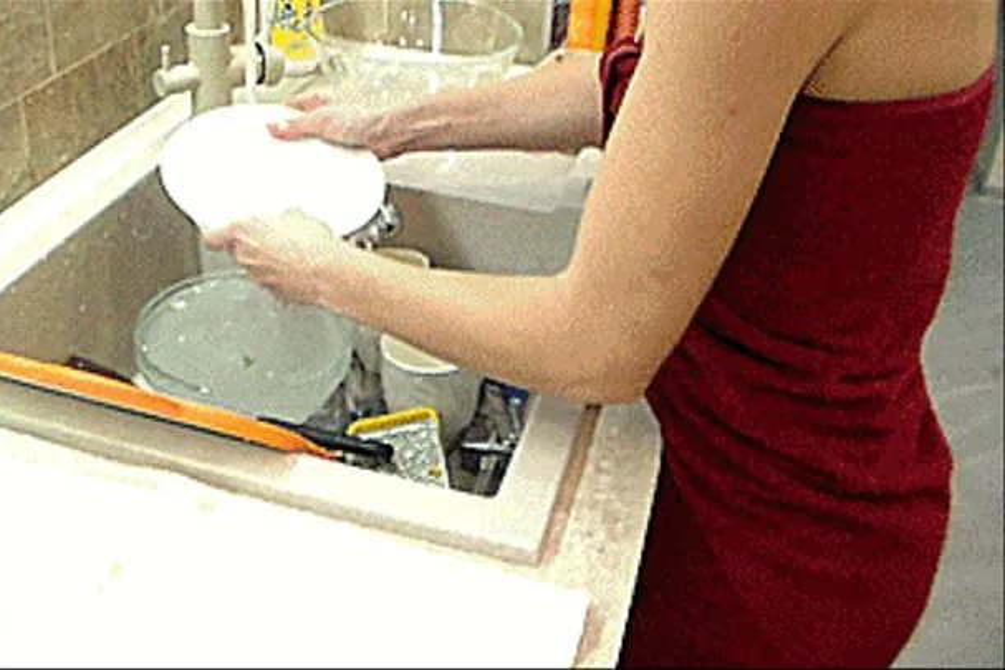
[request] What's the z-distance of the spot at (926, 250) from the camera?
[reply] 1.55 meters.
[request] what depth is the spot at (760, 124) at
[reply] 1.39 meters.
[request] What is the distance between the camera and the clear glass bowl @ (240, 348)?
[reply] 1.83 meters.
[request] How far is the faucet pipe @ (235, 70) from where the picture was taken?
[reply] 1.84 meters.
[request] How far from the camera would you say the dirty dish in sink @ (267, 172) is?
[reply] 1.75 meters.
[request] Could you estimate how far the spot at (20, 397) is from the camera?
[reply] 1.53 meters.
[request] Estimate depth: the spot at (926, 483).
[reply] 1.67 meters.
